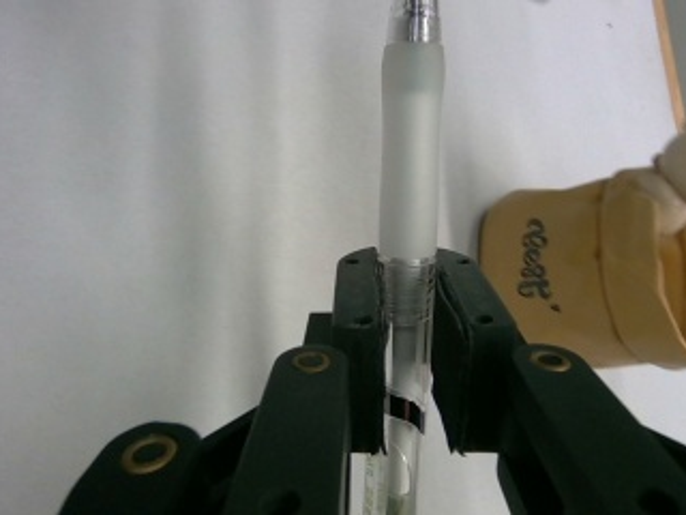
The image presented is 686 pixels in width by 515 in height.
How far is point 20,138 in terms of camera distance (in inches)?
4.87

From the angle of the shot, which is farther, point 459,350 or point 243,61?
point 243,61

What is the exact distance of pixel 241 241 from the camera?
15.2 cm

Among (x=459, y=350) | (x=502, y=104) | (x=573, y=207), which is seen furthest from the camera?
(x=502, y=104)

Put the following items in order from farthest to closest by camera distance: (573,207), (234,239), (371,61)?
(371,61) → (573,207) → (234,239)

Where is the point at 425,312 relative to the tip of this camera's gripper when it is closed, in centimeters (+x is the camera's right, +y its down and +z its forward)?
(0.2, 0.4, -2.5)

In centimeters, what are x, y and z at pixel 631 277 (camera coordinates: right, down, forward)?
(9.6, 0.7, 15.1)

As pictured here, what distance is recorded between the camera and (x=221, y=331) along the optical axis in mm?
143

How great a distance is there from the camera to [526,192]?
0.662 feet

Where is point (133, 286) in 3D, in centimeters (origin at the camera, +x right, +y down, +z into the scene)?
(-5.8, 0.8, 13.2)

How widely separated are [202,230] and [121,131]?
0.036 meters

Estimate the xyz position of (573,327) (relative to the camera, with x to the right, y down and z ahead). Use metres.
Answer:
(0.086, 0.026, 0.169)

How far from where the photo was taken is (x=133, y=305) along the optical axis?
13.1cm

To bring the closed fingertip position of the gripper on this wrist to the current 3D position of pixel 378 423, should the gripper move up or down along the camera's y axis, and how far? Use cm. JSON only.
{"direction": "down", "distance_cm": 2.1}

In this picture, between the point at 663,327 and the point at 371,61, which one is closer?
the point at 663,327

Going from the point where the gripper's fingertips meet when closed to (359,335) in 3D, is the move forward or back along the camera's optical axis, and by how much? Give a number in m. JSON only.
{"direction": "back", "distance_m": 0.038}

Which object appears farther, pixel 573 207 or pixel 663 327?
pixel 573 207

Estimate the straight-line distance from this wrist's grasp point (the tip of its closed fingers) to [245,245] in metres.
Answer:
0.061

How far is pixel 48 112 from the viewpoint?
0.129 metres

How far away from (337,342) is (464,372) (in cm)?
2.1

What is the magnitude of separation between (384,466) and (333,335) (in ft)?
0.103

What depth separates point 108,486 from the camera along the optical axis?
0.053 m

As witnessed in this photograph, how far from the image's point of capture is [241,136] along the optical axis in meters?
0.159

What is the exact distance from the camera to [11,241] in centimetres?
11.8

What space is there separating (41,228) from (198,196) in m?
0.042

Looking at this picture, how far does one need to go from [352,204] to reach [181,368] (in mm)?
85

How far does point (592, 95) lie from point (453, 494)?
0.278m
